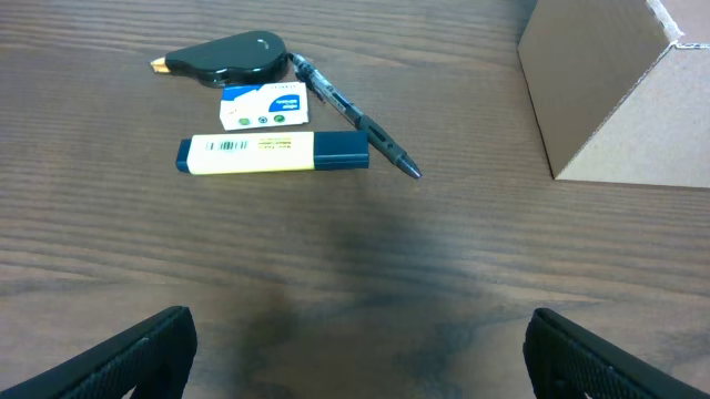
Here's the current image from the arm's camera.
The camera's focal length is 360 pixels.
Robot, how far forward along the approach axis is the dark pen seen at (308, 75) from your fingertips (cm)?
around 20.2cm
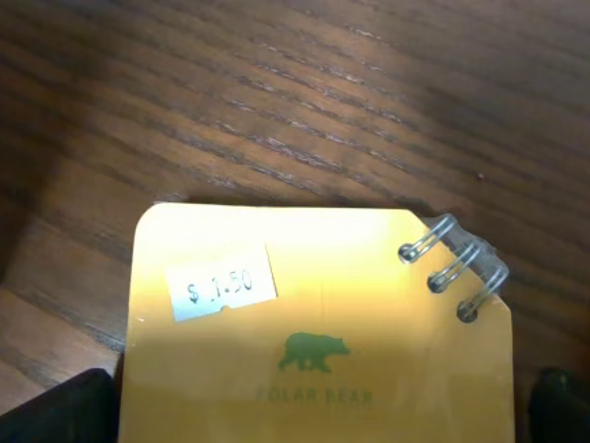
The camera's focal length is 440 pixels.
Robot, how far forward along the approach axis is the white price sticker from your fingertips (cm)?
around 1.0cm
